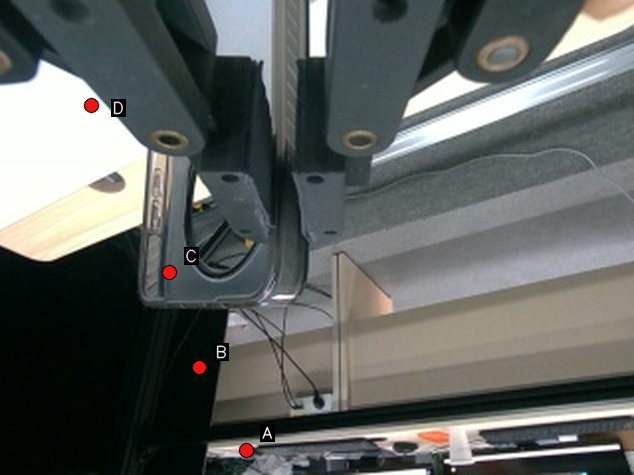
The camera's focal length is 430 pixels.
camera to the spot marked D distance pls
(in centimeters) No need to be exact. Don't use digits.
Thirty-nine centimetres.

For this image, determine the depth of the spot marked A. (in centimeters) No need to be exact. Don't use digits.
One hundred sixty-one centimetres.

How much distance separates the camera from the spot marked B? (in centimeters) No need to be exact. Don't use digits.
One hundred forty-five centimetres.

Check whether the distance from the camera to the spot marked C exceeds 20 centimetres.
No.

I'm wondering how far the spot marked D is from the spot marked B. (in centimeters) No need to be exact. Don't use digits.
One hundred twenty-one centimetres.

